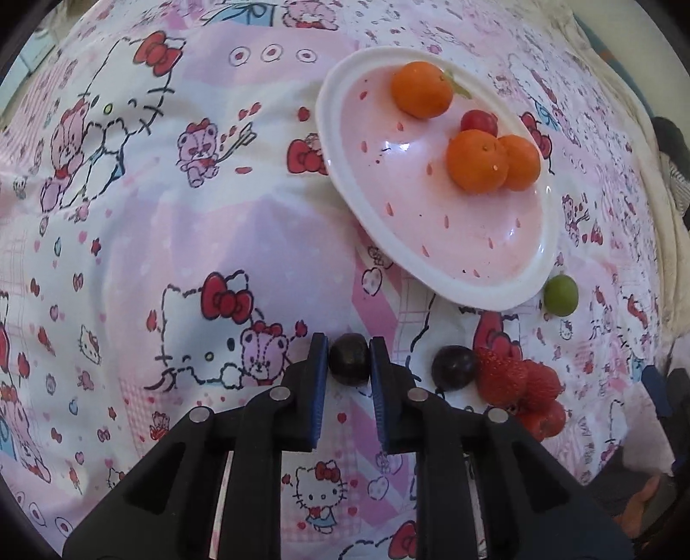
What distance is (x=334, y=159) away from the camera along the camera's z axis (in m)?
0.111

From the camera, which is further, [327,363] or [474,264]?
[474,264]

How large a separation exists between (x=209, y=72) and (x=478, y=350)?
0.775 ft

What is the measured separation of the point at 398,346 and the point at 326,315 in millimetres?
43

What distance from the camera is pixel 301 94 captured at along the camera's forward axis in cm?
12.8

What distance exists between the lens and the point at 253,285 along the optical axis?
0.104m

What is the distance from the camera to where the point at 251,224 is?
0.106 meters

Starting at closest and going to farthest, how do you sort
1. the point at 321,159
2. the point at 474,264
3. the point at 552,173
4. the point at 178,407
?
the point at 178,407, the point at 321,159, the point at 474,264, the point at 552,173

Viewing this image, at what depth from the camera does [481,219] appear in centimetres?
16.5

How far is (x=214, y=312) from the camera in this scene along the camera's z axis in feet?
0.317

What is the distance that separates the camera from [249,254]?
0.103 meters

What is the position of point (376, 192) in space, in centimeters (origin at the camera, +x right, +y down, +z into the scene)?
(1.6, -4.6, 13.9)

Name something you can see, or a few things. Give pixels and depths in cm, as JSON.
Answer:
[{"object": "pink plate", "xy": [375, 189], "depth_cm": 13.9}]

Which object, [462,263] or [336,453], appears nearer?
[336,453]

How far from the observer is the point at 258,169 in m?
0.121

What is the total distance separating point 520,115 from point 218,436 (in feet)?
1.022

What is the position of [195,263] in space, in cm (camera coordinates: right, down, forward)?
(-6.1, -0.5, 9.5)

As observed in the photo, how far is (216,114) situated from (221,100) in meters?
0.010
